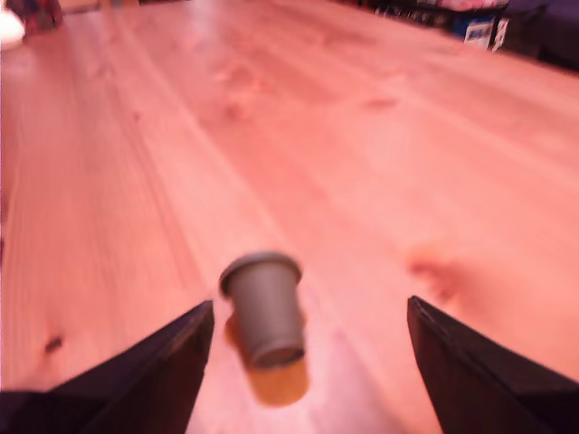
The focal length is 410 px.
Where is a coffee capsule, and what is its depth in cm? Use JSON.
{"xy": [262, 308], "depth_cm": 15.6}
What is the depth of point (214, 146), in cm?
31.7
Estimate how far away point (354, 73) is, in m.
0.440
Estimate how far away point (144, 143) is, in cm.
32.5
